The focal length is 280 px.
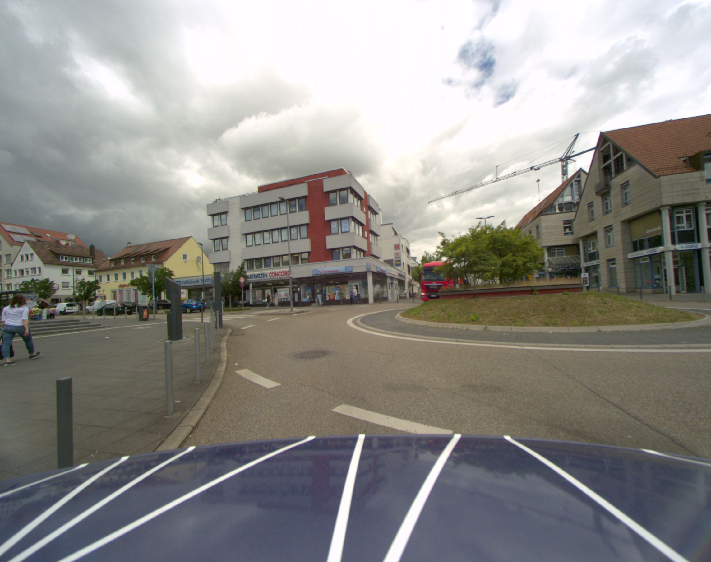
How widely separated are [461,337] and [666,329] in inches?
229

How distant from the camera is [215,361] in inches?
282

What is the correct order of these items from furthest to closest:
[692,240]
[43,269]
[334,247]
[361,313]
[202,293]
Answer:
[43,269], [202,293], [334,247], [692,240], [361,313]

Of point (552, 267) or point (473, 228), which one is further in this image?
point (552, 267)

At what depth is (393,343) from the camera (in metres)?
8.58

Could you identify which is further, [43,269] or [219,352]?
[43,269]

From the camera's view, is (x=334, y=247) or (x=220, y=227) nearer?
(x=334, y=247)

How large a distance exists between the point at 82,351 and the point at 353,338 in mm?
8649

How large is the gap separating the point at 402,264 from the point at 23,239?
74.0 m

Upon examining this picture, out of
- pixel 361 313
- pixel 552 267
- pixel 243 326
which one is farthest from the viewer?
pixel 552 267

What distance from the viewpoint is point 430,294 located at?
2490cm

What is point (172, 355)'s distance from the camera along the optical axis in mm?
7979

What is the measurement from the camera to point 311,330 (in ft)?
40.6

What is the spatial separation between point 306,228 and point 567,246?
35978 mm

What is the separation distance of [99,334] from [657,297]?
1408 inches

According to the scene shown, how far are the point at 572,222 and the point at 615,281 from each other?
14.0 meters

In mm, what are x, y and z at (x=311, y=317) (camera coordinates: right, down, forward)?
(-2700, 2316, 17682)

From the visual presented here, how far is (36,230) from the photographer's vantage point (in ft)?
202

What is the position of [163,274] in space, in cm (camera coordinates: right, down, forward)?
(-2324, -70, 3508)

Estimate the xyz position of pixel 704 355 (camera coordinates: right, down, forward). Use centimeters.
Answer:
(730, 155, 567)

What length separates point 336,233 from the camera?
35746 millimetres

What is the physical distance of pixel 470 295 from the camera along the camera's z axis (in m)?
13.2

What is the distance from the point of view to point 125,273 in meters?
51.5
